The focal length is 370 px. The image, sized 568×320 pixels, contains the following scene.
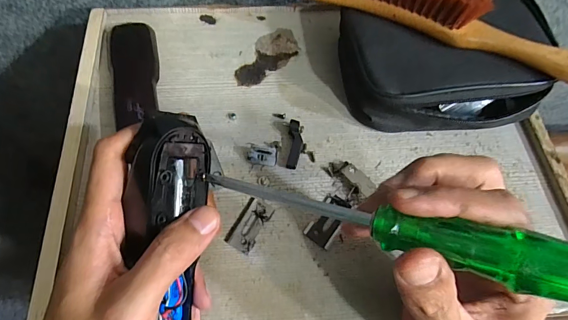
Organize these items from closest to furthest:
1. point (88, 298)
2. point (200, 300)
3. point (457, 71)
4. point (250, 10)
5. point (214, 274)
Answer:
1. point (88, 298)
2. point (200, 300)
3. point (214, 274)
4. point (457, 71)
5. point (250, 10)

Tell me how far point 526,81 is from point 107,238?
1.018 feet

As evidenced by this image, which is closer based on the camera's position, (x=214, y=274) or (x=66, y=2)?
(x=214, y=274)

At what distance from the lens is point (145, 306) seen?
0.174 metres

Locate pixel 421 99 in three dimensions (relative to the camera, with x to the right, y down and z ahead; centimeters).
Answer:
(10.3, -4.5, 28.1)

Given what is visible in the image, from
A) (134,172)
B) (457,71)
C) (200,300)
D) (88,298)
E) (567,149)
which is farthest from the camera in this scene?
(567,149)

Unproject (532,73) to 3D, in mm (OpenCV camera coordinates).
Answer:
(186, -65, 287)

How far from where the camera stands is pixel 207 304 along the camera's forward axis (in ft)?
0.740

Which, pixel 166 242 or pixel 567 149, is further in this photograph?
pixel 567 149

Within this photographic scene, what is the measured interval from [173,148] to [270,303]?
0.421 ft

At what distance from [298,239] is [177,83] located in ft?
0.573

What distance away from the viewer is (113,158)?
202 mm

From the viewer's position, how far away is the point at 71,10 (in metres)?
0.386

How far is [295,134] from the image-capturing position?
0.305 meters

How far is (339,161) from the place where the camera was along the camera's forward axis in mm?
305

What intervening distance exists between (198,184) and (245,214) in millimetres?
69

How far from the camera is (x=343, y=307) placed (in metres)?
0.256

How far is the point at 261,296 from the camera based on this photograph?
0.256 m

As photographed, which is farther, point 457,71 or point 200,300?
point 457,71

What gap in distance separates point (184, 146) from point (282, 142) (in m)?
0.116

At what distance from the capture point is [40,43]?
422mm

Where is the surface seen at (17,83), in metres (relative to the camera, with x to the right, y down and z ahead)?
(-0.360, -0.104, 0.475)
